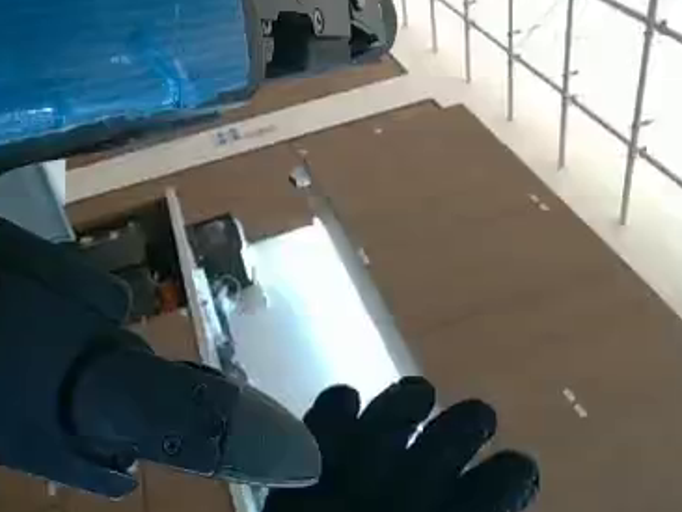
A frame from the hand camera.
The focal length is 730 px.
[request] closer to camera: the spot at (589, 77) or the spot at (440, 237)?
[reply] the spot at (440, 237)
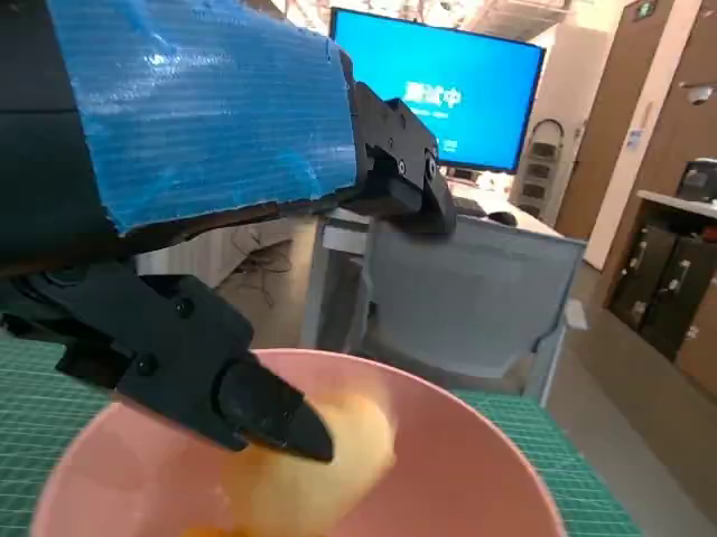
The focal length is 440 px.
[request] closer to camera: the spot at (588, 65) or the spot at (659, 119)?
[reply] the spot at (659, 119)
